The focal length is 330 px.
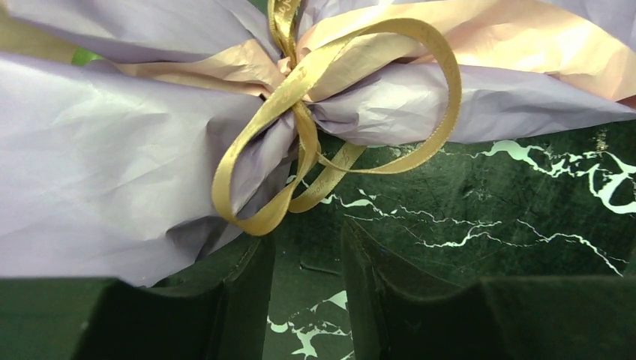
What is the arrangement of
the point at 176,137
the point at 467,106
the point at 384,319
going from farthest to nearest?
the point at 467,106 > the point at 176,137 > the point at 384,319

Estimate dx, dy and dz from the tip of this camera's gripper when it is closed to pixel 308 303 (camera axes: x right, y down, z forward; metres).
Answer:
(0.000, 0.050, 0.034)

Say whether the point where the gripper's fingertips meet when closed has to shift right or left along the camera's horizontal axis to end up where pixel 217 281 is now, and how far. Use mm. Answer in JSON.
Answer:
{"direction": "left", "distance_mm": 19}

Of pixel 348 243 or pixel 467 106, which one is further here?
pixel 467 106

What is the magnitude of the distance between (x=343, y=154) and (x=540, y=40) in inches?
4.01

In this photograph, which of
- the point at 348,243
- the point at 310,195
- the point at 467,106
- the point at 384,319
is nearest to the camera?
the point at 384,319

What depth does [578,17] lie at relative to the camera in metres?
0.14

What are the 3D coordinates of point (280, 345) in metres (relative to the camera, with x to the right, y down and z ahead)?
(-0.019, 0.095, 0.188)

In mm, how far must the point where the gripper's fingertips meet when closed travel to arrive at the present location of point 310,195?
21

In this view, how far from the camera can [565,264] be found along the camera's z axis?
17.3 centimetres

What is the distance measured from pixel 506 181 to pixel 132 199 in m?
0.17

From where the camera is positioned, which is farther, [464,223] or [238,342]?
[464,223]

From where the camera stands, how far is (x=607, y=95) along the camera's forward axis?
0.15 metres

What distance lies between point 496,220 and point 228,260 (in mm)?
146

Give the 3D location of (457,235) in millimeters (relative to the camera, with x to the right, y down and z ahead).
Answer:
(78, 28, 174)

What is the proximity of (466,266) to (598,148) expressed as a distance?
0.294ft

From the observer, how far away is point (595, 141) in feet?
0.54

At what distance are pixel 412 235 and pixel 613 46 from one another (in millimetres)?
124

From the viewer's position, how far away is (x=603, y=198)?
167 millimetres

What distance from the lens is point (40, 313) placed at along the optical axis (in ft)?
0.10

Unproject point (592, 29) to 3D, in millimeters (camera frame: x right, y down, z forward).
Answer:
(124, -68, 142)

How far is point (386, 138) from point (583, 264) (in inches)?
5.39

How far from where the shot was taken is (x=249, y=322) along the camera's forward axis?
0.09 metres

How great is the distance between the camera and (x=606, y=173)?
0.541 feet

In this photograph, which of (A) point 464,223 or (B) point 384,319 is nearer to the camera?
(B) point 384,319

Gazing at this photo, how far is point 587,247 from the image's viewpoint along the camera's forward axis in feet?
0.56

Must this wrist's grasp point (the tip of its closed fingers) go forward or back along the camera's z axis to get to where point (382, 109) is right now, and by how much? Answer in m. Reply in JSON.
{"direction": "back", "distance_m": 0.027}
